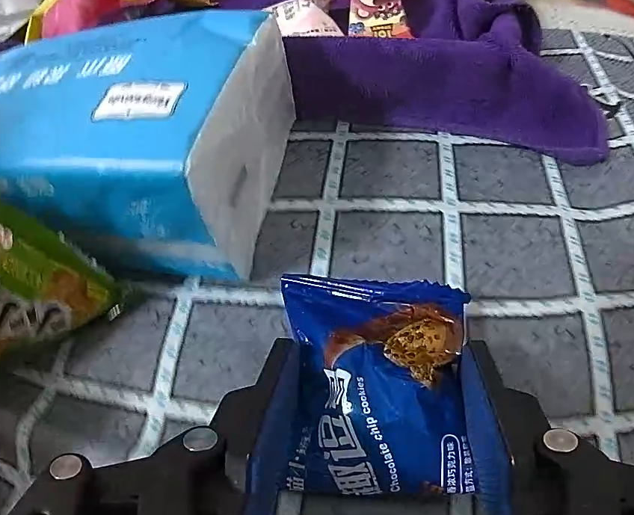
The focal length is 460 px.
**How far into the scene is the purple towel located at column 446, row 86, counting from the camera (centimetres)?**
Approximately 16.4cm.

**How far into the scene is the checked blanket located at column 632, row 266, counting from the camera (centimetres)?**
Approximately 12.8cm.

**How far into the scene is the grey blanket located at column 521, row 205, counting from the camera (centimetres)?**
Approximately 15.2cm.

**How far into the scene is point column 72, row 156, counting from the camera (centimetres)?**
Approximately 11.2cm.

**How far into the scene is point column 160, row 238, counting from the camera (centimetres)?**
Approximately 12.9cm.

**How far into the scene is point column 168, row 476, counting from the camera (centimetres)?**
Approximately 6.9cm.

